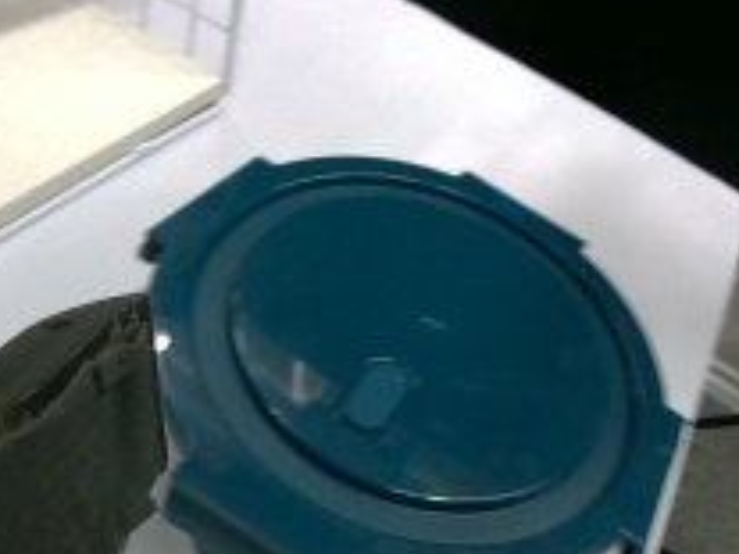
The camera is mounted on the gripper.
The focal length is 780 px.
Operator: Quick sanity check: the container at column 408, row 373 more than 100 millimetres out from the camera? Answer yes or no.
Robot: Yes
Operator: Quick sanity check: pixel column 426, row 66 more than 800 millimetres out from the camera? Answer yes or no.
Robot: No
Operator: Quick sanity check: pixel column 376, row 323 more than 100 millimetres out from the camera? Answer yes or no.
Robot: Yes
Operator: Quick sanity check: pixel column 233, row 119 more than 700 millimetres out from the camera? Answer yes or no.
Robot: No
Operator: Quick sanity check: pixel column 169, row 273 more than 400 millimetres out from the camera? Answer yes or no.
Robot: No
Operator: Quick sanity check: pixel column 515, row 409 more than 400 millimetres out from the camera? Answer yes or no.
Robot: No
